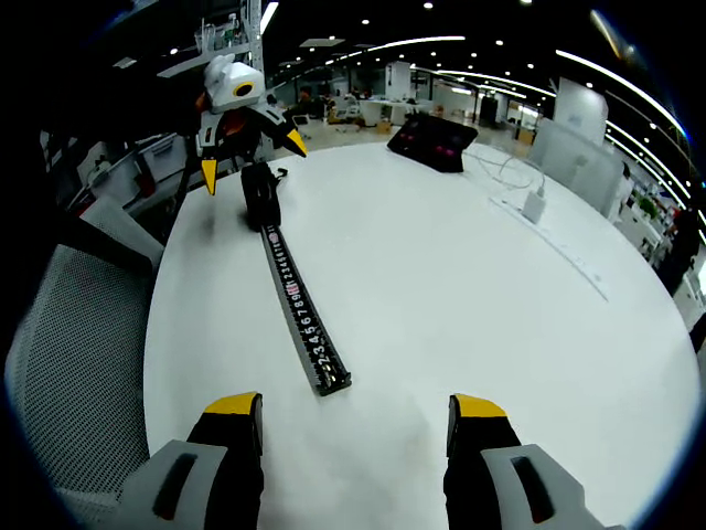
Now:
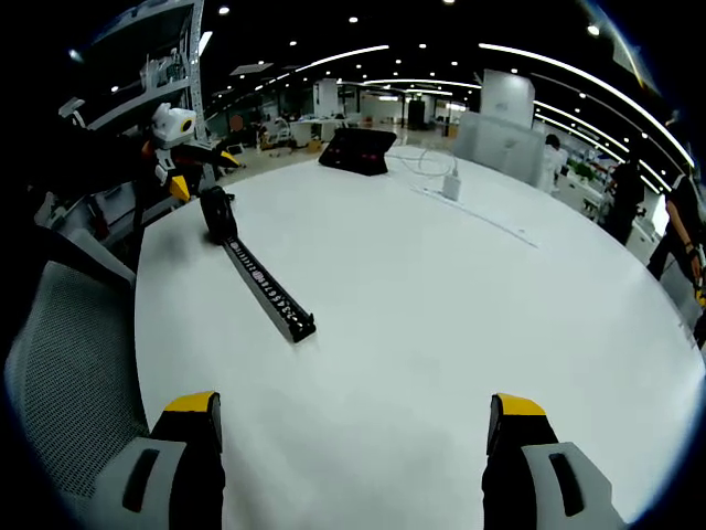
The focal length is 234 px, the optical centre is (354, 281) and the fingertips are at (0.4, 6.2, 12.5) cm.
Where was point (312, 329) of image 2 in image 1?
[345, 385]
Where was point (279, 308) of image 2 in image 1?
[310, 346]
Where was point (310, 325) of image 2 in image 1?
[344, 381]
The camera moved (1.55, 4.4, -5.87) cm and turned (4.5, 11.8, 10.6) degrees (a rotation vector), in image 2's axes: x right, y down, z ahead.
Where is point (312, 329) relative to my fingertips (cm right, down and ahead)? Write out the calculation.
In image 1: (345, 385)
Lens distortion: small
With the camera's turn undone = (345, 385) rotated by (-4.5, -11.8, -10.6) degrees = (317, 415)
Parallax in y = 415 - 329 = 86 px
Pixels from centre = 415 - 281 = 134 px
Depth = (focal length · move down - pixels from centre · move ahead) / parallax = (234 · 4.4 - 134 · (-5.87)) / 86 = (1029.6 - (-786.58)) / 86 = 1816.18 / 86 = 21.1 cm
Right of the camera = (x - centre x) · depth / focal length = (312 - 354) · 21.1 / 234 = -3.8 cm
Down from the camera = (y - centre y) · depth / focal length = (329 - 281) · 21.1 / 234 = 4.3 cm
Offset = (right, down, depth) - fingertips = (-3.8, 4.3, 21.1) - (0.4, 6.2, 12.5) = (-4.2, -1.9, 8.6) cm
If I closed now, would that point be between the fingertips? no
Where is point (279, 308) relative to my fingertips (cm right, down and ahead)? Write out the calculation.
In image 1: (310, 346)
Lens distortion: small
With the camera's turn undone = (310, 346) rotated by (-4.5, -11.8, -10.6) degrees = (272, 383)
Parallax in y = 383 - 308 = 75 px
Pixels from centre = 383 - 281 = 102 px
Depth = (focal length · move down - pixels from centre · move ahead) / parallax = (234 · 4.4 - 102 · (-5.87)) / 75 = (1029.6 - (-598.74)) / 75 = 1628.34 / 75 = 21.7 cm
Right of the camera ≈ -7.2 cm
Down from the camera ≈ 2.6 cm
Offset = (right, down, depth) - fingertips = (-7.2, 2.6, 21.7) - (0.4, 6.2, 12.5) = (-7.6, -3.6, 9.2) cm
If I closed now, would that point be between the fingertips? no
